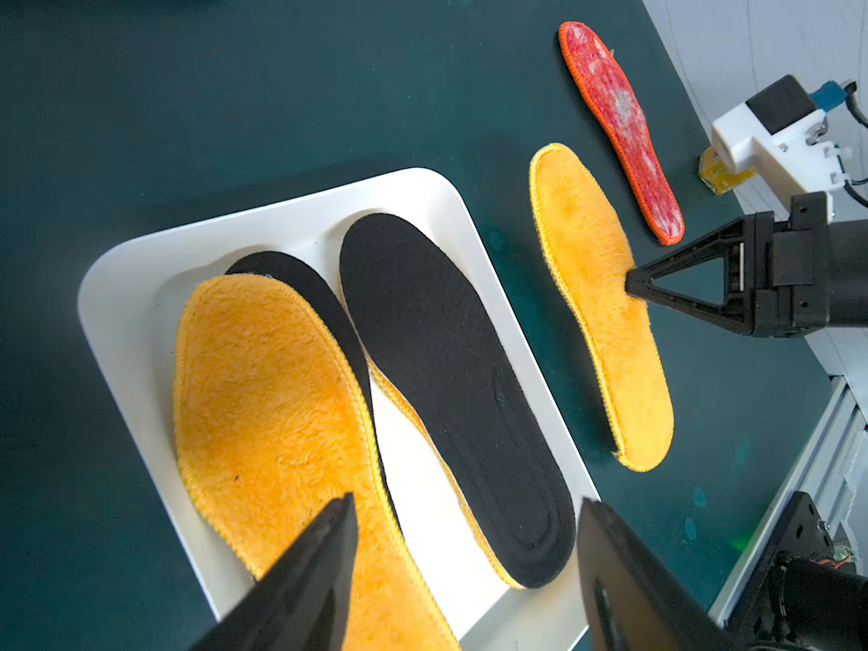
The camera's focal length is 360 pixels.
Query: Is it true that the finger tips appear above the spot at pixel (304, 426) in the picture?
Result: No
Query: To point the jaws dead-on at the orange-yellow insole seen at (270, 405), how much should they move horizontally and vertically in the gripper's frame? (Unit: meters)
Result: Left: 0.094 meters; down: 0.024 meters
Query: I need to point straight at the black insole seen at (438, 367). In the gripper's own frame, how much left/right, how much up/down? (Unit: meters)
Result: Left: 0.019 meters; down: 0.035 meters
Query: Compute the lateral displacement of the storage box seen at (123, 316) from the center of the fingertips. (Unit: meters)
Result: Left: 0.150 meters
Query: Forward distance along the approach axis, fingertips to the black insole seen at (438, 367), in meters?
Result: 0.118 meters
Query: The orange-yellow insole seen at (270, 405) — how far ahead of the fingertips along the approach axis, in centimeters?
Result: 7.3 centimeters
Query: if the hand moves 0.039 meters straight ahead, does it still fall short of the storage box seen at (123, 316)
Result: Yes
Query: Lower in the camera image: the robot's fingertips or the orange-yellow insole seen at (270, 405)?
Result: The robot's fingertips
